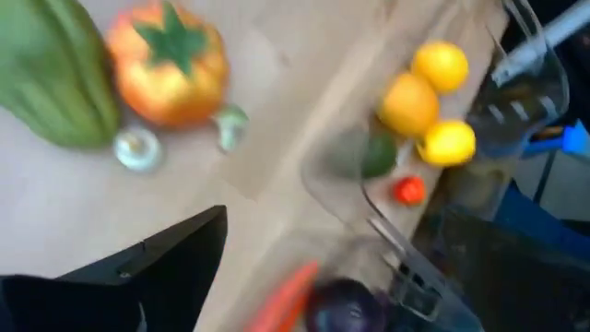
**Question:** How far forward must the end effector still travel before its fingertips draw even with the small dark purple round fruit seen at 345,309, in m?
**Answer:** Estimated 0.107 m.

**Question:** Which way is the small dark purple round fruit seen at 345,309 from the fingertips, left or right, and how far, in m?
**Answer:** 0.031 m to the right to line up with the small dark purple round fruit seen at 345,309.

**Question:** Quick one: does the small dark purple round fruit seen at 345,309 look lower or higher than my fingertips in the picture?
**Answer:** The small dark purple round fruit seen at 345,309 is lower in the picture.

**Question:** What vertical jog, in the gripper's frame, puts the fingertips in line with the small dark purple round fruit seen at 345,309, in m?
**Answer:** For the arm to point straight at the small dark purple round fruit seen at 345,309, its up/down shift in the gripper's own frame is 0.149 m down.

